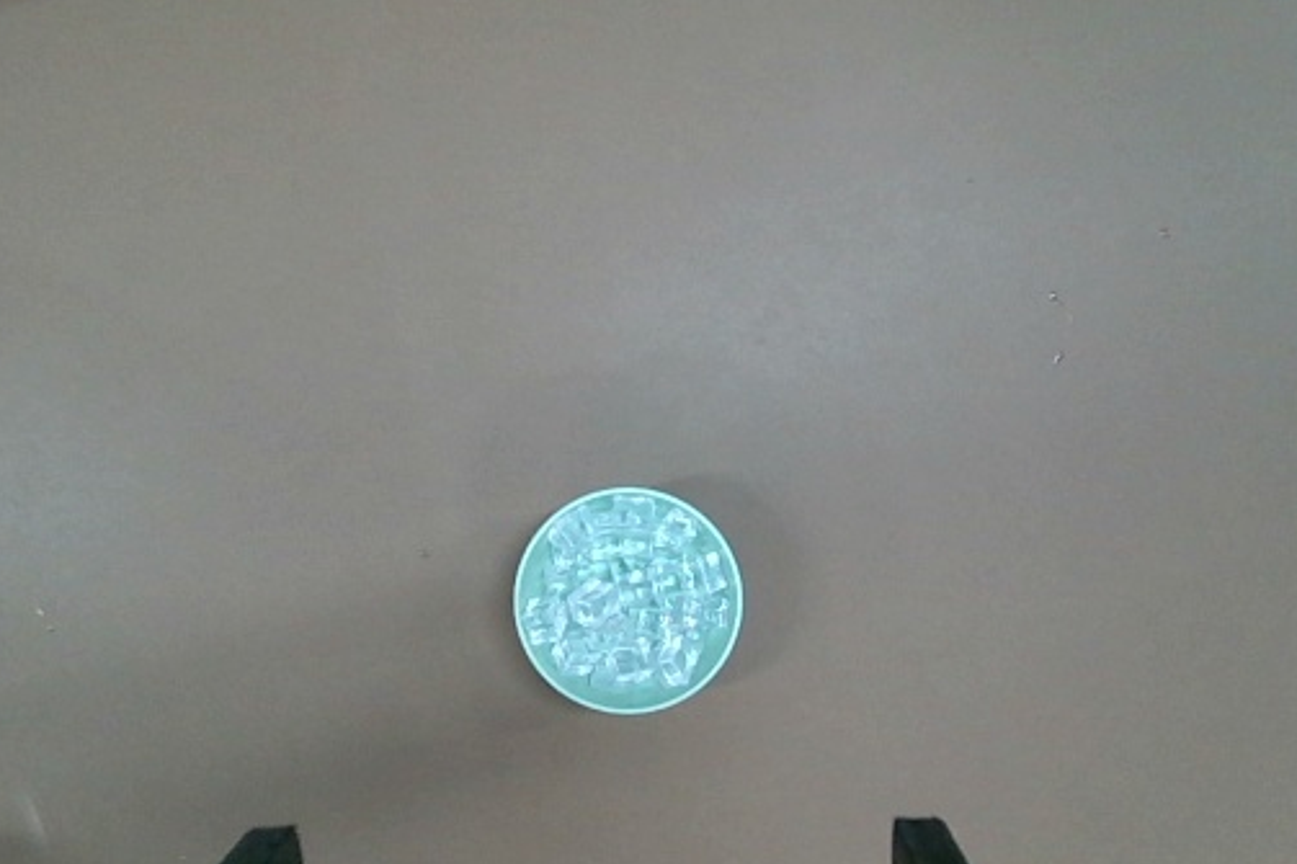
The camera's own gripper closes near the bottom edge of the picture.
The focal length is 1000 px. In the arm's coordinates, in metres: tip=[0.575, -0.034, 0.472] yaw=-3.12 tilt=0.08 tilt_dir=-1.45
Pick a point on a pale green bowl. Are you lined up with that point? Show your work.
Pale green bowl: at (656, 697)
Spot straight below the gripper: (648, 549)
Offset right in the image ≈ 0.003 m
Offset up in the image ≈ -0.088 m
Image right, in the arm's axes = (cos(yaw), sin(yaw)) = (cos(-3.12), sin(-3.12)) = (-1.000, -0.022)
Image up, in the arm's axes = (-sin(yaw), cos(yaw)) = (0.022, -1.000)
Move = offset right * image right + offset up * image up = 0.003 * (-1.000, -0.022) + (-0.088) * (0.022, -1.000) = (-0.005, 0.088) m
New position = tip + move = (0.575, -0.034) + (-0.005, 0.088) = (0.570, 0.054) m
Distance to move = sqrt((-0.005)^2 + 0.088^2) = 0.088 m
Lined up (within 0.02 m)? 0.088 >= 0.02, so no
